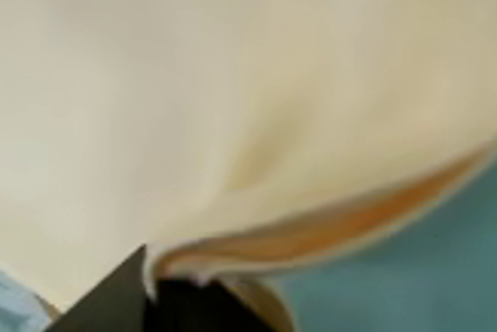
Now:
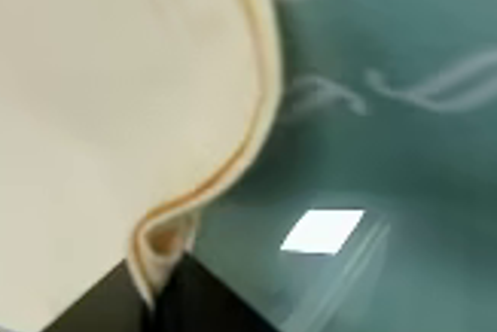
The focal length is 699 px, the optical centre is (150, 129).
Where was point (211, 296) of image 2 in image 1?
on the gripper
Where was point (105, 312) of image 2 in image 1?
on the gripper
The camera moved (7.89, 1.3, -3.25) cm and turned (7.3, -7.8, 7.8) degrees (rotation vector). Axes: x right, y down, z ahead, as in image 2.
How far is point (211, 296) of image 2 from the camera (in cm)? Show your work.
Same point in image 1: it moves with the camera, so can't triangulate
Depth by eye ~ 15.6 cm
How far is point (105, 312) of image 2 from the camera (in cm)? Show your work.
Same point in image 1: it moves with the camera, so can't triangulate
Depth by eye ~ 14.6 cm
